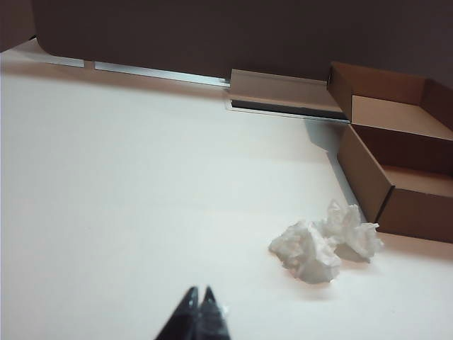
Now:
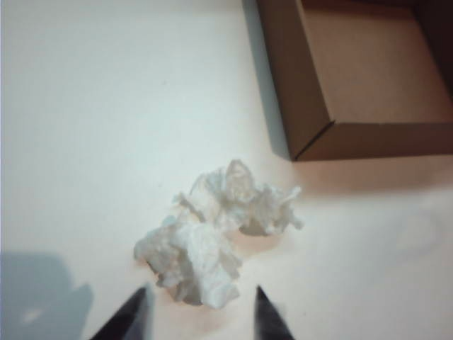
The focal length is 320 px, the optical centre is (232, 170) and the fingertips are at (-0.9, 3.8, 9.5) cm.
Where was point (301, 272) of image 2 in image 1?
[387, 287]
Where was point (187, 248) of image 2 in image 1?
[307, 231]
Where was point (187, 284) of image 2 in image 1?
[304, 260]
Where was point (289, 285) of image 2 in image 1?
[378, 292]
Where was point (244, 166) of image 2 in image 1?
[339, 205]
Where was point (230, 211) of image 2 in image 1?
[330, 237]
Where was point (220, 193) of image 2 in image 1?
[322, 229]
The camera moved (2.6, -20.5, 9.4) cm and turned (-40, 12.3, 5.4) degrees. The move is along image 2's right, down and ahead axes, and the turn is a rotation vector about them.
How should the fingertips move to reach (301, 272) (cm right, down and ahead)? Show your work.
Same point in image 1: (387, 287)
Lens distortion: small
Without the rotation = (387, 287) rotated by (40, -12.3, -5.4) degrees = (307, 42)
Parallax in y = 42 - 272 = -230 px
Pixels from centre = 42 - 170 = -128 px
Depth = (focal length × move down - pixels from centre × move ahead) / parallax = (320 × (-20.5) - (-128) × 9.4) / (-230) = (-6560 - (-1203.2)) / (-230) = -5356.8 / (-230) = 23.3 cm
Right of the camera = (x - centre x) × depth / focal length = (301 - 232) × 23.3 / 320 = 5.0 cm
Down from the camera = (y - centre y) × depth / focal length = (272 - 170) × 23.3 / 320 = 7.4 cm
From the fingertips = (right, down, depth) - fingertips = (5.0, 7.4, 23.3) - (-0.9, 3.8, 9.5) = (5.9, 3.6, 13.8) cm
If I closed now, would that point be between the fingertips? no
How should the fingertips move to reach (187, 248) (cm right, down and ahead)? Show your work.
Same point in image 1: (307, 231)
Lens distortion: small
Without the rotation = (307, 231) rotated by (40, -12.3, -5.4) degrees = (233, -13)
Parallax in y = -13 - 248 = -261 px
Pixels from centre = -13 - 170 = -183 px
Depth = (focal length × move down - pixels from centre × move ahead) / parallax = (320 × (-20.5) - (-183) × 9.4) / (-261) = (-6560 - (-1720.2)) / (-261) = -4839.8 / (-261) = 18.5 cm
Right of the camera = (x - centre x) × depth / focal length = (187 - 232) × 18.5 / 320 = -2.6 cm
Down from the camera = (y - centre y) × depth / focal length = (248 - 170) × 18.5 / 320 = 4.5 cm
From the fingertips = (right, down, depth) - fingertips = (-2.6, 4.5, 18.5) - (-0.9, 3.8, 9.5) = (-1.7, 0.7, 9.0) cm
If I closed now, would that point be between the fingertips? no
